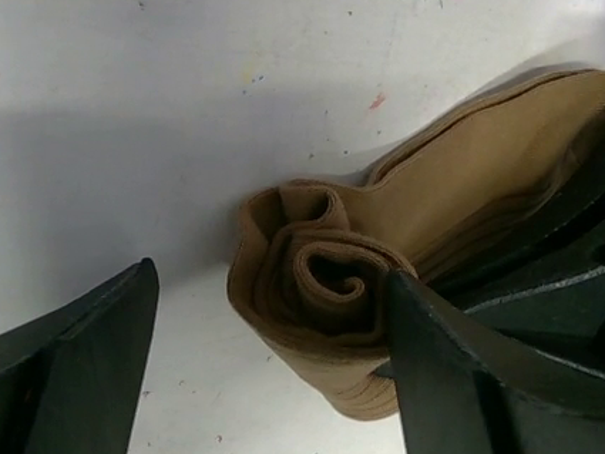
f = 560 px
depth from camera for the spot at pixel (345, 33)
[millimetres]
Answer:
157 millimetres
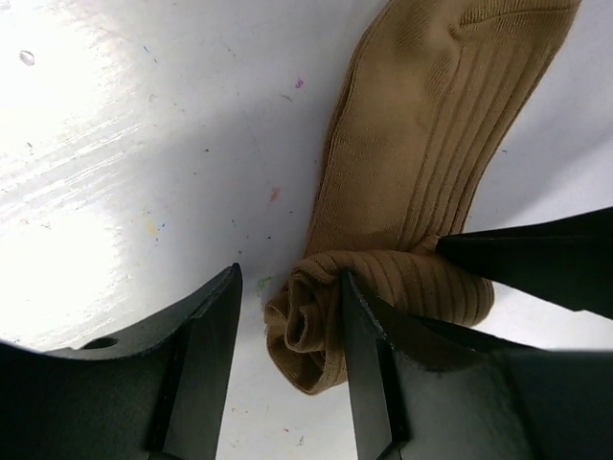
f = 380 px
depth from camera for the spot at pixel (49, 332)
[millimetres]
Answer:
140 millimetres
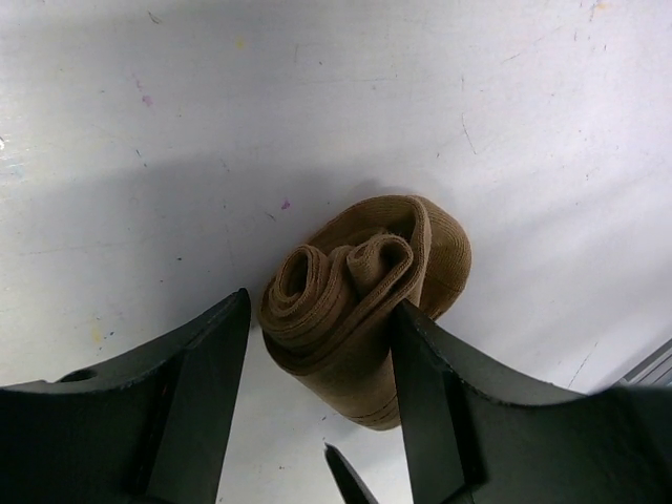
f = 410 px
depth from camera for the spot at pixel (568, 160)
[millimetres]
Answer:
226 millimetres
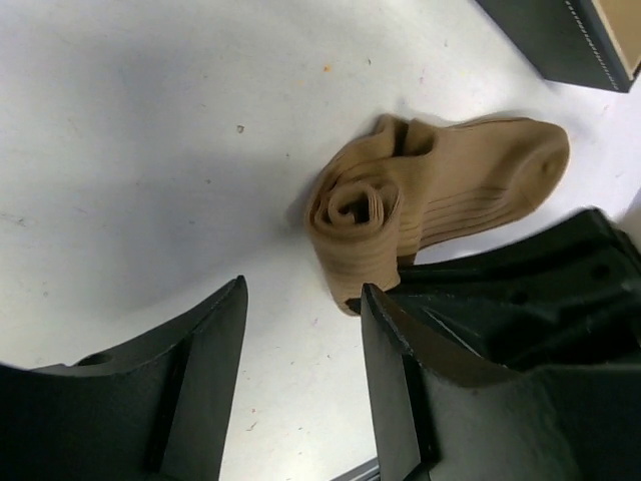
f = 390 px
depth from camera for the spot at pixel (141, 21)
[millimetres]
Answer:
113 millimetres
